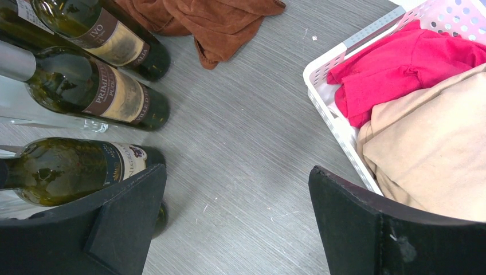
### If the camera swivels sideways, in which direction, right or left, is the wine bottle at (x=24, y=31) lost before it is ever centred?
right

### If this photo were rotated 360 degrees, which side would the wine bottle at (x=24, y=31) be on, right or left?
left

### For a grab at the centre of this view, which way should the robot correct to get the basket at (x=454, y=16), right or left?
right

